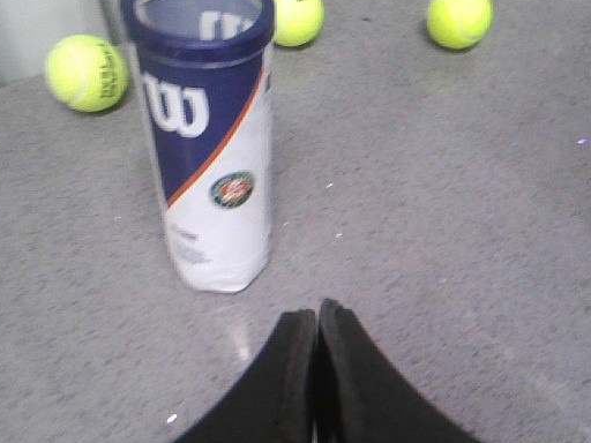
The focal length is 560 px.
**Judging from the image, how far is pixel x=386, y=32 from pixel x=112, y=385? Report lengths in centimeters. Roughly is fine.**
approx 46 cm

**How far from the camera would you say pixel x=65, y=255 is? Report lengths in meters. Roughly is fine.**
The depth is 0.44 m.

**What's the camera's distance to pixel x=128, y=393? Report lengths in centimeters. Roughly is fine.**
Around 38 cm.

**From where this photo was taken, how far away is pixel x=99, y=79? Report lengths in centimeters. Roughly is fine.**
49 cm from the camera.

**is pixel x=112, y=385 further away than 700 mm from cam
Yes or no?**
No

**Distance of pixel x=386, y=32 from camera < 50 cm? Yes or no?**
No

